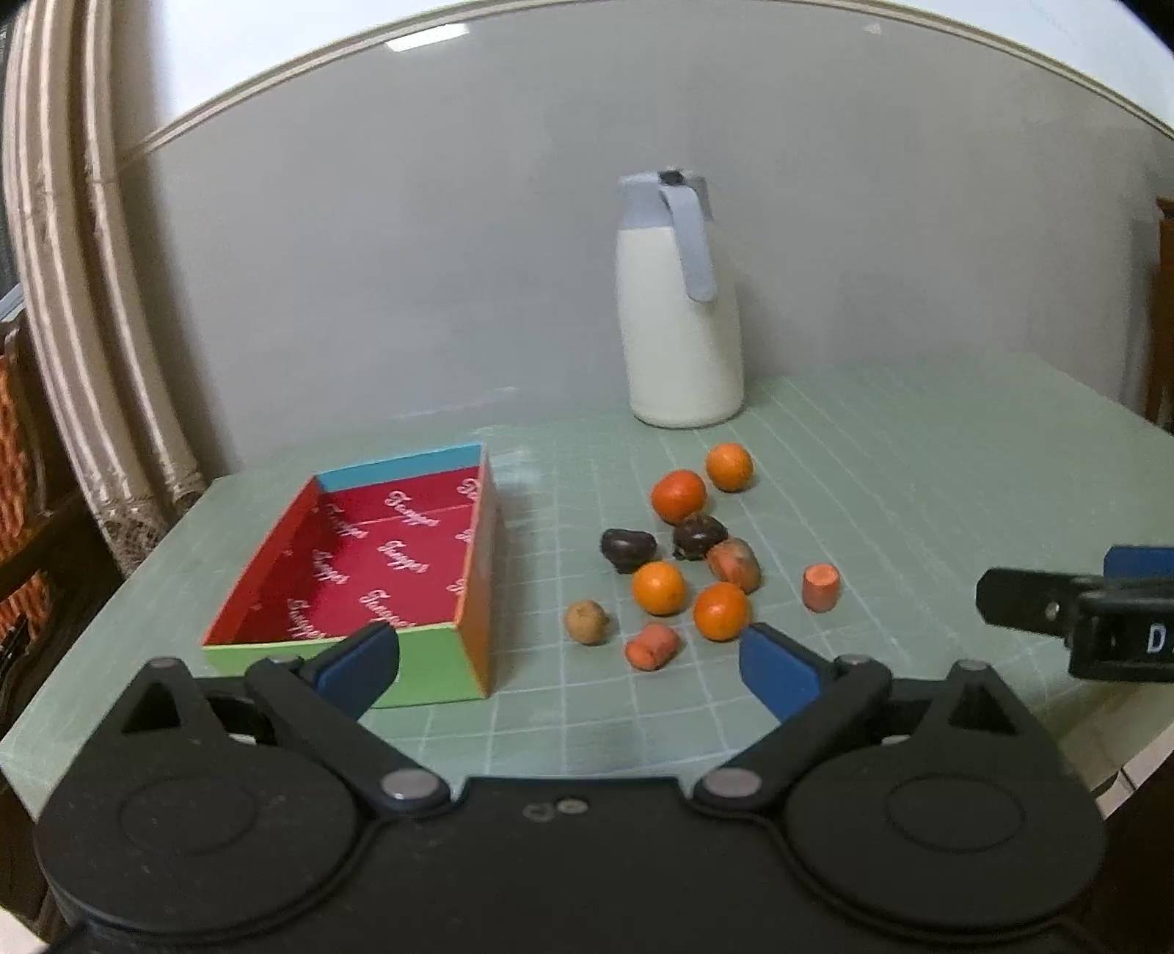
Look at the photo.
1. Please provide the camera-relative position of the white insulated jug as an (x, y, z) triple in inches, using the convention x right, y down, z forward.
(3.8, -6.8, 19.1)
